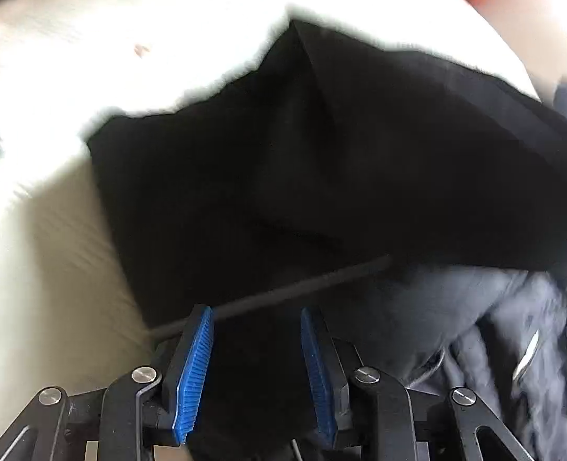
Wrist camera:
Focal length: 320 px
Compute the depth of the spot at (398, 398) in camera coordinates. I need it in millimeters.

65 mm

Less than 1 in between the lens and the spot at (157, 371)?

no

